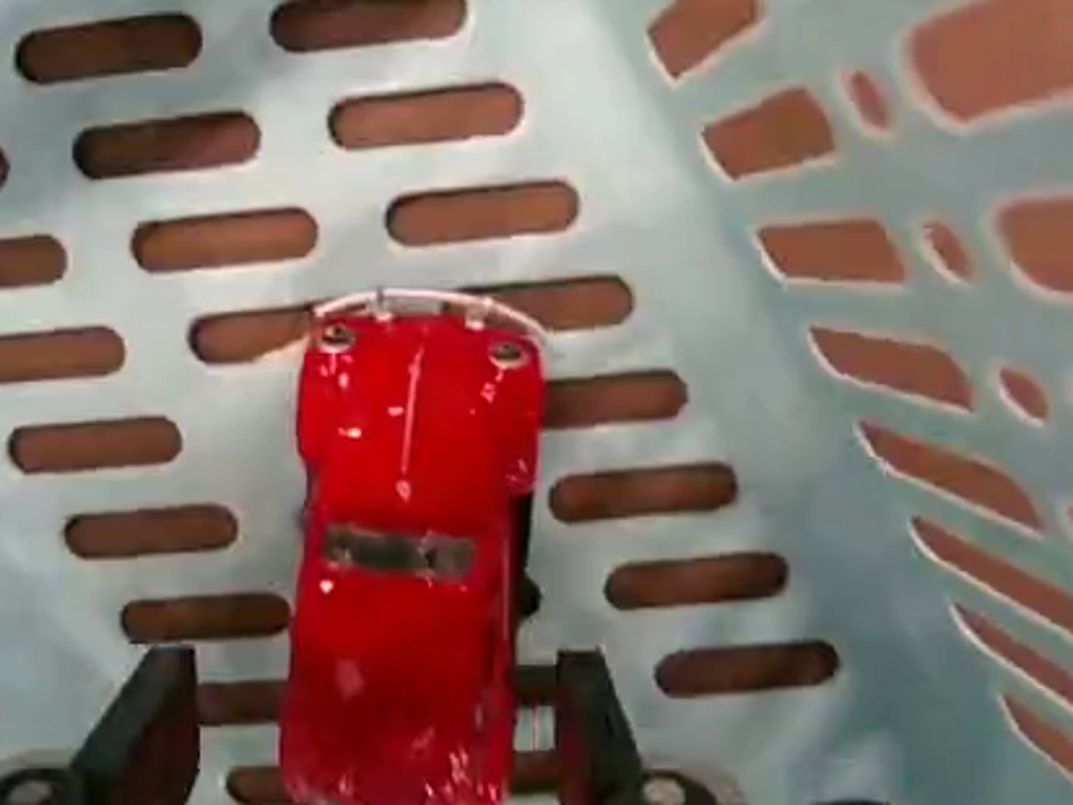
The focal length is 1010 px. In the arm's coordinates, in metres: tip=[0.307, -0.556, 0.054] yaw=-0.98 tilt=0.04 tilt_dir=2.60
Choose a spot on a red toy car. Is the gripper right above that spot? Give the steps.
Red toy car: pixel (406, 577)
Going straight down, the gripper lands at: (387, 661)
Offset right in the image: about 0.003 m
Offset up in the image: about 0.014 m
Image right, in the arm's axes = (cos(yaw), sin(yaw)) = (cos(-0.98), sin(-0.98)) = (0.557, -0.830)
Image up, in the arm's axes = (-sin(yaw), cos(yaw)) = (0.830, 0.557)
Move = offset right * image right + offset up * image up = 0.003 * (0.557, -0.830) + 0.014 * (0.830, 0.557) = (0.013, 0.005) m
Goal = tip + move = (0.307, -0.556) + (0.013, 0.005) = (0.320, -0.551) m
Distance to move = sqrt(0.013^2 + 0.005^2) = 0.014 m
Lined up (within 0.02 m)? 0.014 < 0.02, so yes
